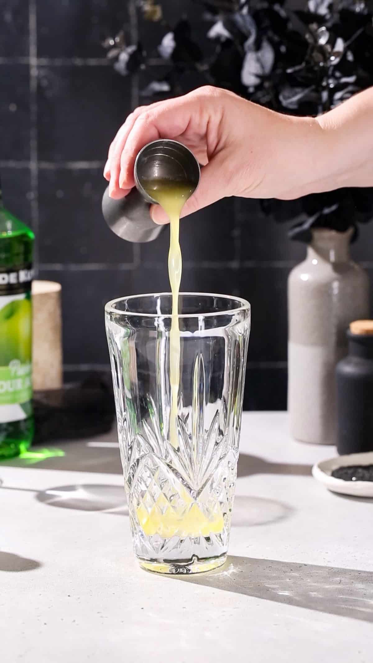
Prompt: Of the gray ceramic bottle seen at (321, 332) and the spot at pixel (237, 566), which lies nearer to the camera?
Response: The spot at pixel (237, 566).

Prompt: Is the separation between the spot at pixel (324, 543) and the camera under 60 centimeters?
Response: No.

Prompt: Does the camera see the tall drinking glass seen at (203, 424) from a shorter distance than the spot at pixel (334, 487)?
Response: Yes.

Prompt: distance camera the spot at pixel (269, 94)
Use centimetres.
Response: 102 centimeters.

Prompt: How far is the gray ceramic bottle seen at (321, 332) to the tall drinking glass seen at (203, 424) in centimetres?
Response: 26 centimeters.

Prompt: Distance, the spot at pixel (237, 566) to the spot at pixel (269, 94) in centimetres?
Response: 44 centimeters.

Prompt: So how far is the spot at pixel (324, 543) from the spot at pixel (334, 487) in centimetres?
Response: 8 centimeters.

